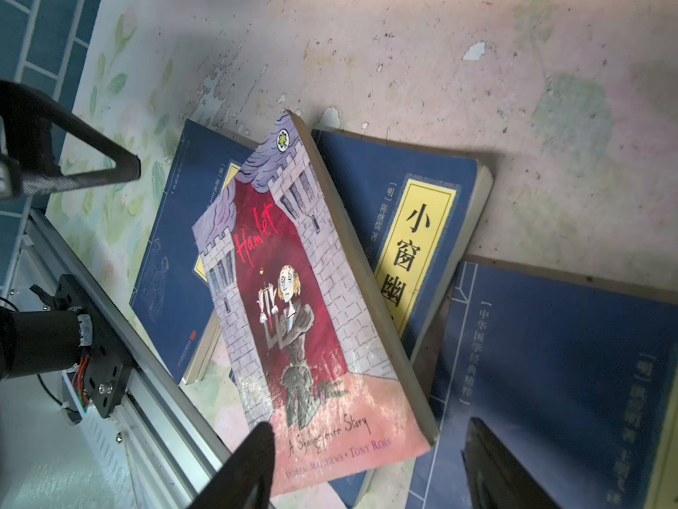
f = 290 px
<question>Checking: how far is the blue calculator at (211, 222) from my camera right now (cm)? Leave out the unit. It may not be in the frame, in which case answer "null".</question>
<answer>null</answer>
<question>Guess how far the navy book at (573, 378) is from the lens. Give it in cm. Leave out the unit. It may not be in the frame, in which case answer "null".</question>
<answer>11.5</answer>
<question>the depth at the spot at (116, 25) (cm)? Leave out the unit.</question>
<answer>42.4</answer>
<question>How far away does the spot at (566, 272) sit from the point where this was shot (cm)? Leave out the unit.</question>
<answer>12.9</answer>
<question>Point to a grey-and-dark-red book, then give the depth in cm. It may not be in the frame, in which case answer "null".</question>
<answer>(301, 288), 18.0 centimetres</answer>
